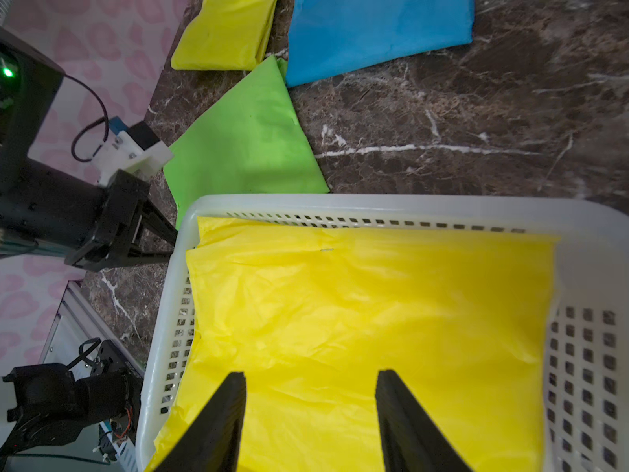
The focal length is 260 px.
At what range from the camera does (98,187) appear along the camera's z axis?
0.716ft

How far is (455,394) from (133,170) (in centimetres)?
31.0

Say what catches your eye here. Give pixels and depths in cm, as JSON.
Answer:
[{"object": "yellow raincoat", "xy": [361, 302], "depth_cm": 20.4}, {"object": "basket", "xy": [382, 202], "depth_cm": 18.7}]

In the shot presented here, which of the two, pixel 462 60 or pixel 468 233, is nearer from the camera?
pixel 468 233

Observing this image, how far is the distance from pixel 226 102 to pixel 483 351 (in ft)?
1.39

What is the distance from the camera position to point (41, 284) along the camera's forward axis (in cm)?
54.3

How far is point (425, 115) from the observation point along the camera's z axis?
296 mm

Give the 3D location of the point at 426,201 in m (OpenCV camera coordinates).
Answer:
(0.073, -0.021, 0.175)

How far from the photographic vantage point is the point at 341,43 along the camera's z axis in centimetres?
33.8

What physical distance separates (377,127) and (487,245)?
0.20 metres

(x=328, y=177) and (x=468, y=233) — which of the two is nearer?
(x=468, y=233)

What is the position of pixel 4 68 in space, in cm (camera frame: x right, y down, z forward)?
(-18.9, -9.5, 15.5)

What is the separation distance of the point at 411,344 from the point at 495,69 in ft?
0.88

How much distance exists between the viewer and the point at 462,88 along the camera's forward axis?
0.931ft

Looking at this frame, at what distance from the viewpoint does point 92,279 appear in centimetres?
54.3

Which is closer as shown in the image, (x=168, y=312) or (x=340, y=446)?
(x=340, y=446)

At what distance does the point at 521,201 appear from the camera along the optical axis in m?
0.15

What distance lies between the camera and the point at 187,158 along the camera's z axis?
426mm
